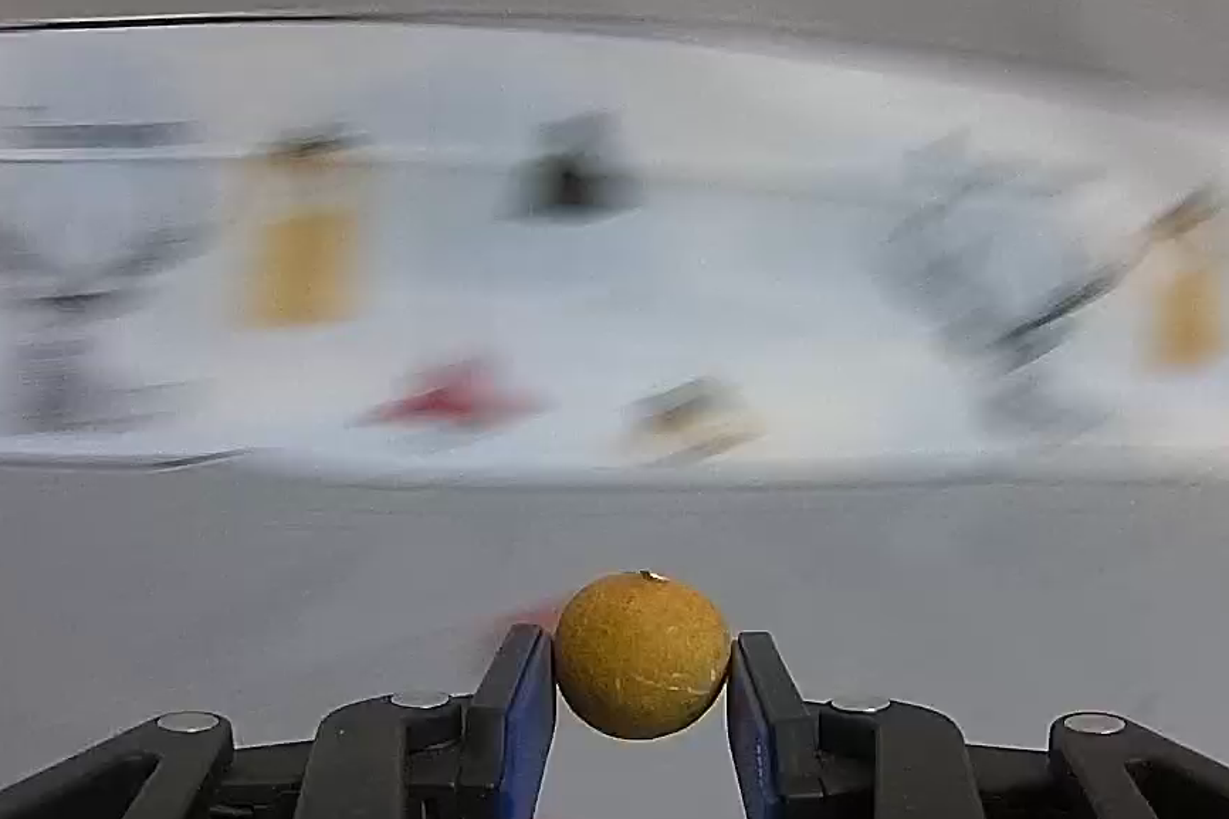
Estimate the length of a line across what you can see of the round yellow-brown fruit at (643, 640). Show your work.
True size ≈ 2.3 cm
Edge pixels: (643, 572), (643, 741)
Size in pixels = 741 − 572 = 169 px
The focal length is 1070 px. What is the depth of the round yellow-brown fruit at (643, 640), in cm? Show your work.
Distance = focal length × true size / size in pixels = 1070 × 2.3 / 169 = 14.6 cm
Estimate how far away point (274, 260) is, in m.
0.632
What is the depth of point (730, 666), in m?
0.134
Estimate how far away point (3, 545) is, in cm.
44.3
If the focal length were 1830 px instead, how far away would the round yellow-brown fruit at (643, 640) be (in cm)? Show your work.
Distance = focal length × true size / size in pixels = 1830 × 2.3 / 169 = 24.9 cm
